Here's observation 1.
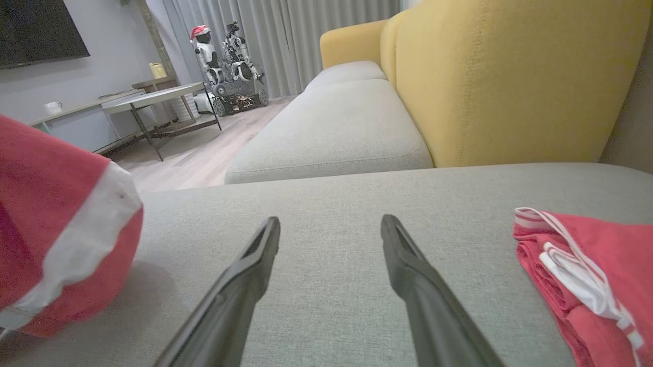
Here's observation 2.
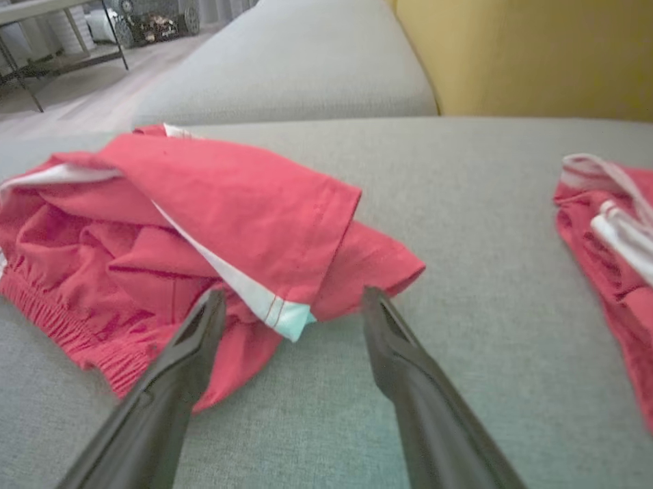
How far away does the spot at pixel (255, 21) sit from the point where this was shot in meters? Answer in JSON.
{"result_m": 1.04}
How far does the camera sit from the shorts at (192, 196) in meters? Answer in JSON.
{"result_m": 0.15}
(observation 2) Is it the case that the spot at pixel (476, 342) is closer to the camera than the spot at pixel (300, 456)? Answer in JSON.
{"result": false}
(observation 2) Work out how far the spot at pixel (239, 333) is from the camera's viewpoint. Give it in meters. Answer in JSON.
{"result_m": 0.16}
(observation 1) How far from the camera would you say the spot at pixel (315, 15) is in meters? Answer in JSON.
{"result_m": 3.13}
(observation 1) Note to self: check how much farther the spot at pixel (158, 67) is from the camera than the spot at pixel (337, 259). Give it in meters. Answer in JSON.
{"result_m": 2.43}
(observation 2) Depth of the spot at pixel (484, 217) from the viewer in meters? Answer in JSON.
{"result_m": 0.25}
